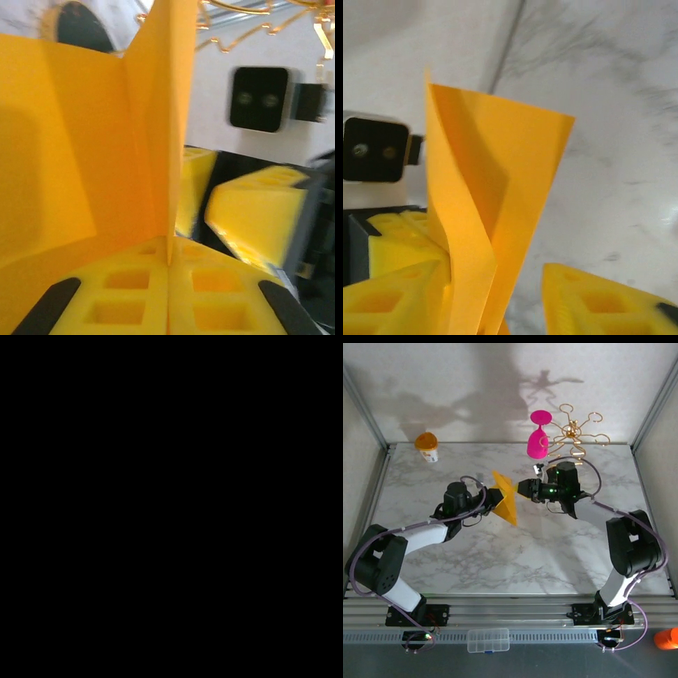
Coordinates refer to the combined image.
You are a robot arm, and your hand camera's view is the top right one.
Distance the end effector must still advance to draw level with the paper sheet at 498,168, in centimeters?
2.8 cm
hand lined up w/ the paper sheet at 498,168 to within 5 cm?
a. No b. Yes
b
